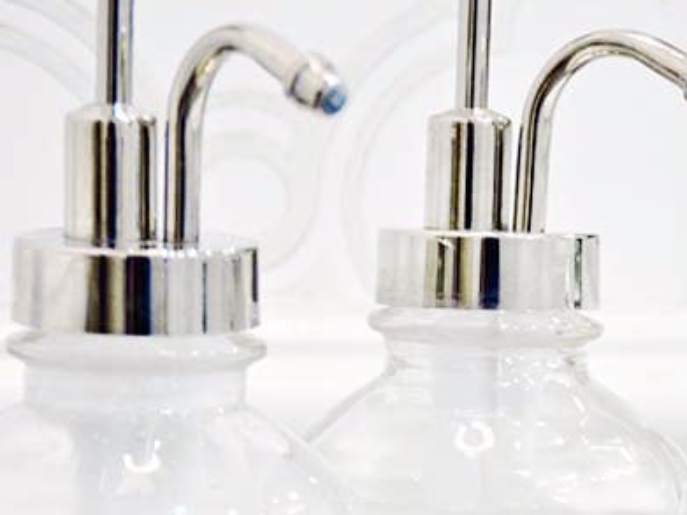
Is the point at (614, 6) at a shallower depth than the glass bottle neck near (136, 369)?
no

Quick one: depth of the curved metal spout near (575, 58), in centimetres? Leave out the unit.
58.3

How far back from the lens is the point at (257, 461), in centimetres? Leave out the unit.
53.6

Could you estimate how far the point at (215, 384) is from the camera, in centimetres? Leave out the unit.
53.2

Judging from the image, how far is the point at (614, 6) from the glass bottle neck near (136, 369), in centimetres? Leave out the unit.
27.8

